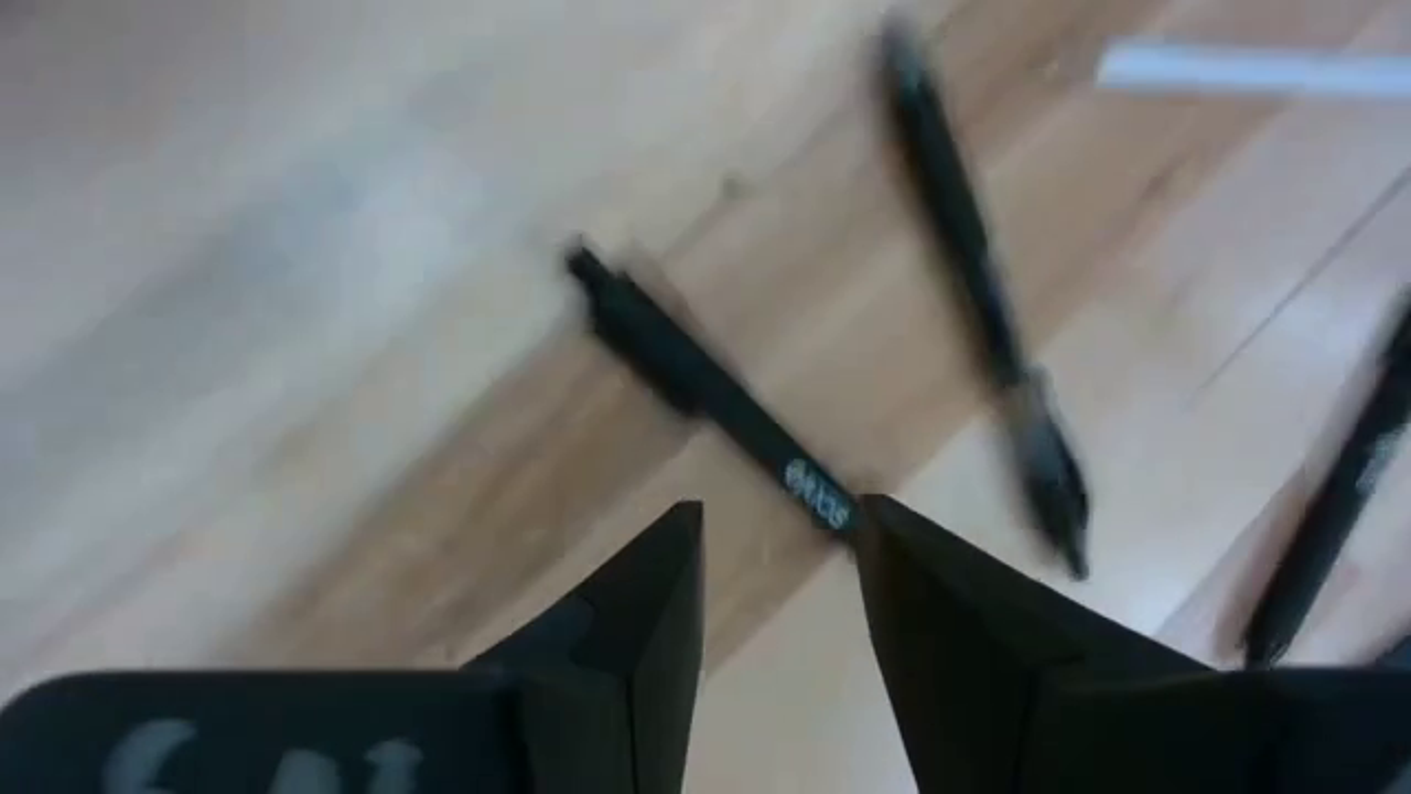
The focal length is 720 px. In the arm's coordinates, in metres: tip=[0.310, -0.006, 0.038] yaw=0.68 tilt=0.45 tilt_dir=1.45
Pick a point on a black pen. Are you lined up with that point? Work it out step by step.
Black pen: at (719, 398)
Spot straight below the gripper: (686, 483)
Gap right in the image ≈ 0.006 m
Gap up in the image ≈ 0.018 m
Image right, in the arm's axes = (cos(yaw), sin(yaw)) = (cos(0.68), sin(0.68)) = (0.778, 0.629)
Image up, in the arm's axes = (-sin(yaw), cos(yaw)) = (-0.629, 0.778)
Move = gap right × image right + gap up × image up = 0.006 × (0.778, 0.629) + 0.018 × (-0.629, 0.778) = (-0.007, 0.018) m
Goal = tip + move = (0.310, -0.006) + (-0.007, 0.018) = (0.303, 0.012) m
Distance to move = √((-0.007)² + 0.018²) = 0.019 m
Lined up (within 0.02 m)? 0.019 < 0.02, so yes
